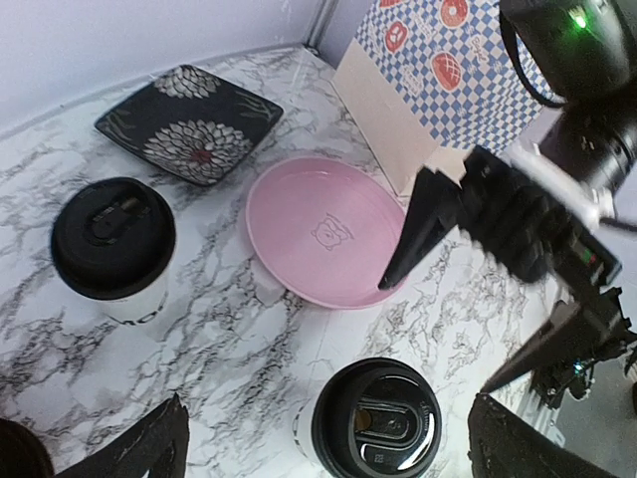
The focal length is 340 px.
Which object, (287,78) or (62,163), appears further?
(287,78)

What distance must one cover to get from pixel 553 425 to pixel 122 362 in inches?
21.04

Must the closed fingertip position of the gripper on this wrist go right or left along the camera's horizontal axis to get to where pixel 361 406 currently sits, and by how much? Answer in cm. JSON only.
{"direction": "right", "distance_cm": 2.0}

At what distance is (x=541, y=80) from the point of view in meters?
0.329

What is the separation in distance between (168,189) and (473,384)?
1.369 ft

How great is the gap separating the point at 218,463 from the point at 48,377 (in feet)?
0.544

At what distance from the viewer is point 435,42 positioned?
35.0cm

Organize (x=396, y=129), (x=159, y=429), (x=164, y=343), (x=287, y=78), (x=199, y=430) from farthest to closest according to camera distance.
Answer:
(x=287, y=78), (x=396, y=129), (x=164, y=343), (x=199, y=430), (x=159, y=429)

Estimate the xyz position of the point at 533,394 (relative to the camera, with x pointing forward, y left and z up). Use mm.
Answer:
(369, -287, -204)

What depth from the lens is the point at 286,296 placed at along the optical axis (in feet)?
1.085

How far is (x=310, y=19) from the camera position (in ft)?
2.030

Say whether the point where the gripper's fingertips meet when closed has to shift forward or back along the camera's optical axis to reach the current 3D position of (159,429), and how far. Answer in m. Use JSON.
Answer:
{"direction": "back", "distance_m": 0.018}

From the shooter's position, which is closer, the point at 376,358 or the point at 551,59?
the point at 551,59

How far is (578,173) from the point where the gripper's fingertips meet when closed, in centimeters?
15.6

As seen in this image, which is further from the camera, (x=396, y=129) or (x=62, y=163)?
(x=396, y=129)

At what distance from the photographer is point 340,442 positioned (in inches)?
6.36

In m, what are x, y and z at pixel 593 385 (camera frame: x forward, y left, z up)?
(0.423, -0.471, -0.245)

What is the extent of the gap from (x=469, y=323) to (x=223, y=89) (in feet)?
1.533

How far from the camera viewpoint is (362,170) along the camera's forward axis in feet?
1.544

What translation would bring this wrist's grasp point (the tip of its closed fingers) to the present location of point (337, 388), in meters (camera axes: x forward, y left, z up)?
(0.090, -0.007, -0.030)

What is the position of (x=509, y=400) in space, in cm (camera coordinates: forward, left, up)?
(35.1, -23.4, -19.6)

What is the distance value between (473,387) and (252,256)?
0.294 m

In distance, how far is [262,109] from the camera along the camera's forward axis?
0.441 m

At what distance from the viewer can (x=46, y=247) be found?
0.852 feet

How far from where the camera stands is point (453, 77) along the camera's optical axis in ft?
1.128

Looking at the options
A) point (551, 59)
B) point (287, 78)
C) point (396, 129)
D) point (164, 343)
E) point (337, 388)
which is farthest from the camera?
point (287, 78)

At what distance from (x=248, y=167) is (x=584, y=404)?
632 mm
